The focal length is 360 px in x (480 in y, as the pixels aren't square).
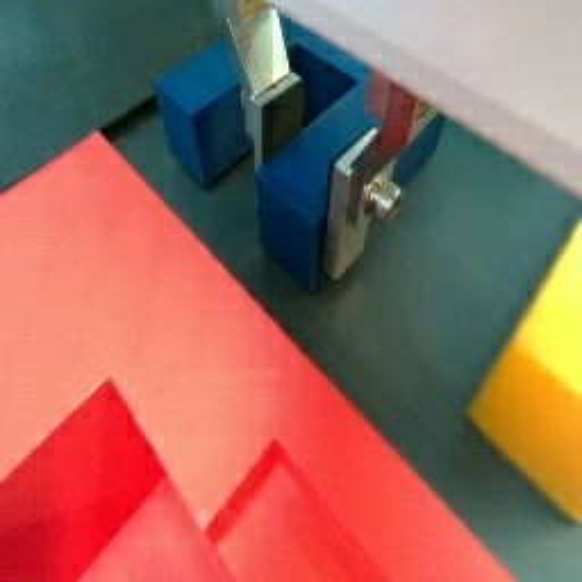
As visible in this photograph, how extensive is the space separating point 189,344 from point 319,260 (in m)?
0.083

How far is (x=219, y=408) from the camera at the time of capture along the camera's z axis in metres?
0.068

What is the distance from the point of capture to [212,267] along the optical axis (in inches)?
3.32

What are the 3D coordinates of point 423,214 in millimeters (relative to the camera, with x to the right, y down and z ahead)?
(65, -27, 165)

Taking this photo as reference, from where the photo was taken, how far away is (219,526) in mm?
63

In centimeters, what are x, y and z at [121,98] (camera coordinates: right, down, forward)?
(-9.3, -8.3, 20.2)

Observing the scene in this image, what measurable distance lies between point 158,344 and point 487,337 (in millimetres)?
119

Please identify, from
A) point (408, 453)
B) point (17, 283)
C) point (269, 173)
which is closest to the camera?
point (17, 283)

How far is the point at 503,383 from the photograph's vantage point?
0.328 ft

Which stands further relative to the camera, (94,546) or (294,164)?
(294,164)

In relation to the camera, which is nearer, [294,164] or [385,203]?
[385,203]

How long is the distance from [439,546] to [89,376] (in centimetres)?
6.9

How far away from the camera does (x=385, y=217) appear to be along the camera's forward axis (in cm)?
12.6

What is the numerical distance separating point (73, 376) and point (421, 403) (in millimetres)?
105

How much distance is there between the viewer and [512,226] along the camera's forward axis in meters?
0.159

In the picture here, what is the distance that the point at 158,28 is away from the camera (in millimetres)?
211

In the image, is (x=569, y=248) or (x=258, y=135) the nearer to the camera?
(x=569, y=248)

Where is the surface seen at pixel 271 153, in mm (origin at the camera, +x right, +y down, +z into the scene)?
(-5, -46, 156)

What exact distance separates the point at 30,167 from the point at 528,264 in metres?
0.239

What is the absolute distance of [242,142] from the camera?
18.6 centimetres

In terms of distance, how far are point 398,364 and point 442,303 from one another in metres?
0.029

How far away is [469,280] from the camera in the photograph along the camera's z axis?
0.146 metres

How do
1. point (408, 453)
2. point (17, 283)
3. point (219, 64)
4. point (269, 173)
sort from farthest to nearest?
1. point (219, 64)
2. point (269, 173)
3. point (408, 453)
4. point (17, 283)
